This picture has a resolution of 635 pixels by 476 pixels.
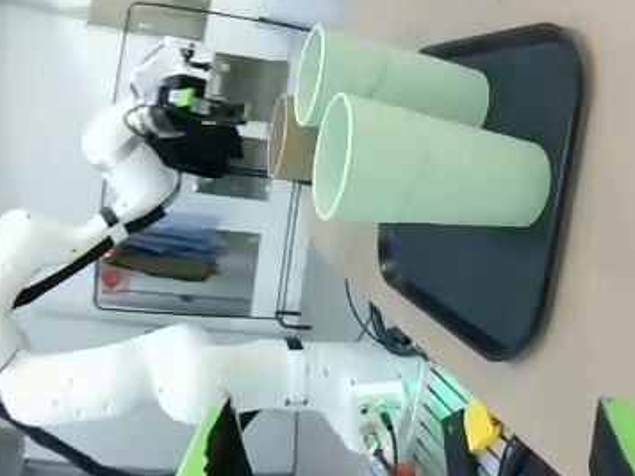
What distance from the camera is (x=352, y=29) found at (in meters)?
1.001

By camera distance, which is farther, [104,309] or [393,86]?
[104,309]

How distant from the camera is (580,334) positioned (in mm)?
399

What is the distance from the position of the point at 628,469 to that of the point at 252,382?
2.825 ft

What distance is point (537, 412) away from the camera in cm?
43.5

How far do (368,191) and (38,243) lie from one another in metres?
0.717

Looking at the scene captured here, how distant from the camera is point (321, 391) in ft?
3.186

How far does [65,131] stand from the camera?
4100mm

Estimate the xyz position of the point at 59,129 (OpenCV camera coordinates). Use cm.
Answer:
(-174.9, -72.0, 409.3)

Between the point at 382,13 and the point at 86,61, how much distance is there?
3694 millimetres

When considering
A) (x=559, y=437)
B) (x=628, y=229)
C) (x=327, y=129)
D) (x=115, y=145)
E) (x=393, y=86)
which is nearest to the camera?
(x=628, y=229)

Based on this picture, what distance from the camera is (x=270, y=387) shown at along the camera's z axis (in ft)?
3.111

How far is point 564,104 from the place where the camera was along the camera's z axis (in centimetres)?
43.2

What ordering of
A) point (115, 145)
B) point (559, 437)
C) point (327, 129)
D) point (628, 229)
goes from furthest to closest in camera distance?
point (115, 145) → point (327, 129) → point (559, 437) → point (628, 229)

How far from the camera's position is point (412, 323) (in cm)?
65.5

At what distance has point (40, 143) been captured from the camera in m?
4.092

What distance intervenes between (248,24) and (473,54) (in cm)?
384.8

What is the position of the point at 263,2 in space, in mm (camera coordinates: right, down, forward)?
(-395, -1575, 4155)

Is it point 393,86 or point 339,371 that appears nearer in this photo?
point 393,86

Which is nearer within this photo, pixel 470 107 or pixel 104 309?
pixel 470 107

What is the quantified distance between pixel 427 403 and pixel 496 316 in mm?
461

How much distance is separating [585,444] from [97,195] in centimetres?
417.0

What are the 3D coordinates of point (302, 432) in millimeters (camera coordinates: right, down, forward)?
(-134, 1430, 4636)
